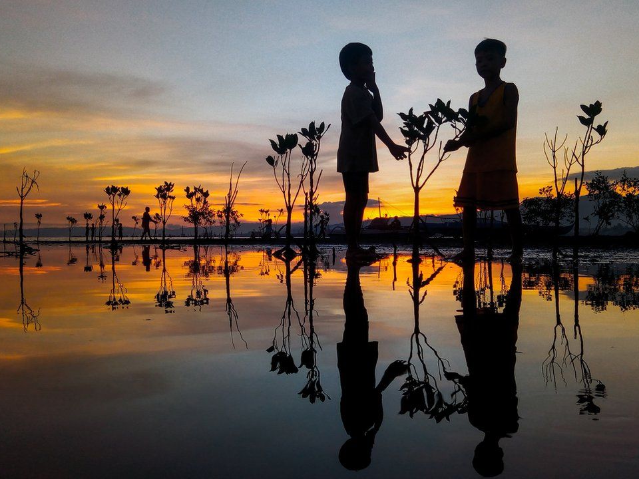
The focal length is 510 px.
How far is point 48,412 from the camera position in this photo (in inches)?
53.8

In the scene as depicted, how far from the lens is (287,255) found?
454 inches

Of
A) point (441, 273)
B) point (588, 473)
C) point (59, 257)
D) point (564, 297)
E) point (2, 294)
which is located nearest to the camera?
point (588, 473)

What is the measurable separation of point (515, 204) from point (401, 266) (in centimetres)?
182

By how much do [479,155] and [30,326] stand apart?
5.34 meters

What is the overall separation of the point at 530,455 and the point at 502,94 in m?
5.82

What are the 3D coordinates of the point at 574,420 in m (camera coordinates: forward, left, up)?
(1.29, -0.64, -0.45)

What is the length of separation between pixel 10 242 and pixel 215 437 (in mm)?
46312

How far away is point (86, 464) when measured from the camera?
3.50 ft

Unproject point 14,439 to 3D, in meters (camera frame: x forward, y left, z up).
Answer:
(1.18, 0.70, -0.46)

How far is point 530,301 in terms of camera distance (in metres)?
3.58

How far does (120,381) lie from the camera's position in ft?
5.51

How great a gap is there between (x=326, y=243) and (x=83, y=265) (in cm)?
1148

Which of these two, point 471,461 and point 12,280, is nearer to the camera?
point 471,461

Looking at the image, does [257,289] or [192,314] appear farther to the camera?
[257,289]

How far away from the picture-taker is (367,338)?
237cm

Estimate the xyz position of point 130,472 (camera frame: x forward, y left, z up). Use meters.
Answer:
(1.03, 0.38, -0.47)

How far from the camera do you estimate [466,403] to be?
143 centimetres

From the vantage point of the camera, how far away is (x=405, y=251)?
39.7ft

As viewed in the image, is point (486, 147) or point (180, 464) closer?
point (180, 464)

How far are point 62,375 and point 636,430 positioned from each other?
1.72 m

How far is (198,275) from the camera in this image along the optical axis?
663 cm

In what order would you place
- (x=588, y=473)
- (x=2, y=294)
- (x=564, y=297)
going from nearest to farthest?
(x=588, y=473) → (x=564, y=297) → (x=2, y=294)
